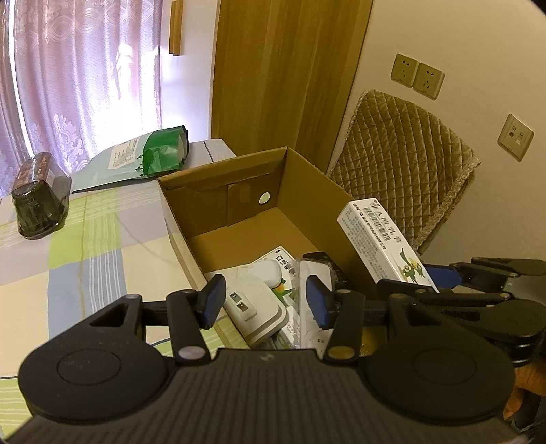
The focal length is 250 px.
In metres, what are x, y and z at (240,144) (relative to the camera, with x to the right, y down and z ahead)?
(-0.078, -0.212, 0.710)

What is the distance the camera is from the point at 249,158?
361 millimetres

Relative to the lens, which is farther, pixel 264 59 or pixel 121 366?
pixel 264 59

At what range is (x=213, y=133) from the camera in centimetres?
64.0

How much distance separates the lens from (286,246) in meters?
0.416

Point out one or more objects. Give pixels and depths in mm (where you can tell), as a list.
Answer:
- dark plastic tub [38, 198]
- white charger [254, 302]: 232 mm
- white medicine packet [285, 260]: 341 mm
- green bag [150, 157]: 463 mm
- checked tablecloth [85, 246]: 350 mm

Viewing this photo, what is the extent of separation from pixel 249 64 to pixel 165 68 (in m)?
0.696

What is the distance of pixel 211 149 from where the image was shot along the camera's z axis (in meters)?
0.607

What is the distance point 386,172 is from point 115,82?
51.12 inches

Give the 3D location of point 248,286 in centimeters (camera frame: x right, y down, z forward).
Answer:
(-1.8, 6.8, 24.4)

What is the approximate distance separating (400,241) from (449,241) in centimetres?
60.2

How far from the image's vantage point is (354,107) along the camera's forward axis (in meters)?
0.801

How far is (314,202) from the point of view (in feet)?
1.269

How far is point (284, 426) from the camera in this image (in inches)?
1.47

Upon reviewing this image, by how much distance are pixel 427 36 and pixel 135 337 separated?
836 millimetres

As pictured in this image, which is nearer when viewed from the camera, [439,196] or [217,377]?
[217,377]

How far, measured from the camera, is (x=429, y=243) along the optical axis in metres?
0.682

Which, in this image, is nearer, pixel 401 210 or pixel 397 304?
pixel 397 304
